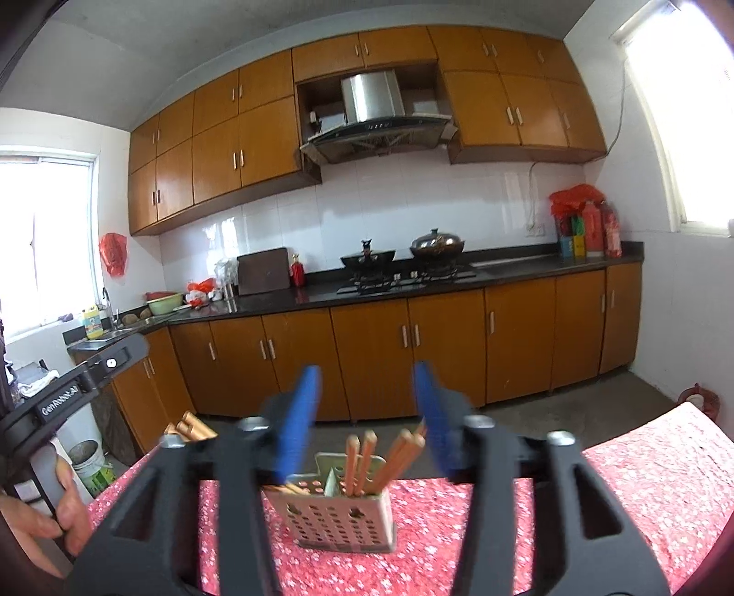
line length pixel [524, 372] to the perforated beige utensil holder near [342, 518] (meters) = 1.44
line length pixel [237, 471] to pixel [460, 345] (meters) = 1.40
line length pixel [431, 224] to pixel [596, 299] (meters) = 1.16
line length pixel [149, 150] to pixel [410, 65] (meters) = 2.05
